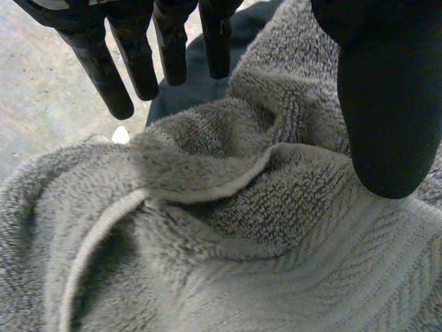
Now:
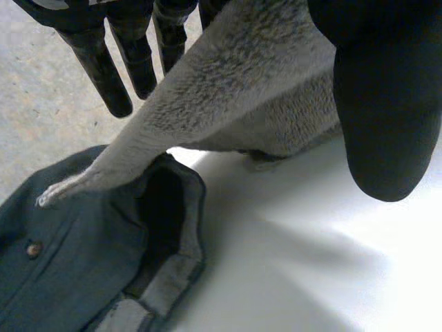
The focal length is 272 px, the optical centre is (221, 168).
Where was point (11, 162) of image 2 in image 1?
[106, 109]
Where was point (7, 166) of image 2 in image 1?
[104, 114]
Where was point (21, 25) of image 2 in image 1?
out of view
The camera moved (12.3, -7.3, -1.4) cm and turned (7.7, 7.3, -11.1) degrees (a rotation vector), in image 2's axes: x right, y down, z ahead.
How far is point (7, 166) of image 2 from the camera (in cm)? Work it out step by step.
In image 1: (104, 114)
Lens distortion: small
Corrected for the turn = (104, 114) rotated by (-7.7, -7.3, 11.1) degrees = (74, 123)
Disparity in x = 74 − 7 = 67 px
Pixels from centre = 74 − 221 = -147 px
Depth = (focal length × move right − pixels from centre × move ahead) / disparity = (272 × 12.3 − (-147) × (-1.4)) / 67 = (3345.6 − 205.8) / 67 = 3139.8 / 67 = 46.9 cm
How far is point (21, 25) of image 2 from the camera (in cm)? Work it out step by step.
In image 1: out of view, so can't triangulate
Depth ≈ 44.3 cm
